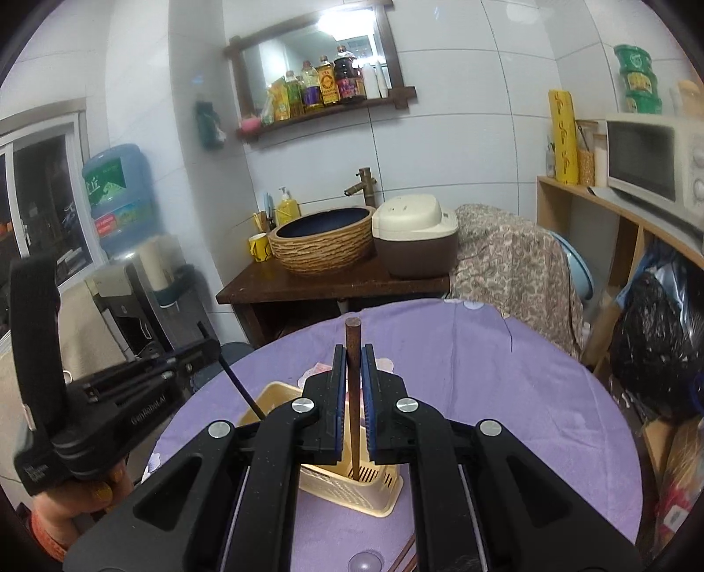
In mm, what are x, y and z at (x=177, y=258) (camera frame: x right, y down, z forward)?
(-677, -99, 886)

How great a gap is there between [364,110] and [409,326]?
0.880 metres

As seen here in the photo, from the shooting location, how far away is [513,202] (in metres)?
0.982

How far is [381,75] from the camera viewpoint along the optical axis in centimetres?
79.9

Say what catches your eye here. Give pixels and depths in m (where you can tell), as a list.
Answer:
- bench [505,396]: 0.335 m
- brown chopstick [353,396]
- yellow caddy [352,484]: 0.160 m

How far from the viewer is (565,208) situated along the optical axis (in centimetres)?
90.4

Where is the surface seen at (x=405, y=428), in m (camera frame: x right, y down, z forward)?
(0.016, 0.044, 0.072)

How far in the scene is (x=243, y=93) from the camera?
92.3 centimetres

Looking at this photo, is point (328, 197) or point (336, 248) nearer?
point (336, 248)

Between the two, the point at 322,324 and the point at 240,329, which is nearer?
the point at 322,324

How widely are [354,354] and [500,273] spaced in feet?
2.158

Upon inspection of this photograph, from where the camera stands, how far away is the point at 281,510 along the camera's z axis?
4.0 centimetres

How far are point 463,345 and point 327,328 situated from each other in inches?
10.89

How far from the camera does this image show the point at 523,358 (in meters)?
0.382

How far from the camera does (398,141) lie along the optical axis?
38.12 inches

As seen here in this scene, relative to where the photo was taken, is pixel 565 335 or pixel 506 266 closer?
pixel 506 266

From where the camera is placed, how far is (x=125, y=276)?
650 mm

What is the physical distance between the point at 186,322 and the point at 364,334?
0.779 metres
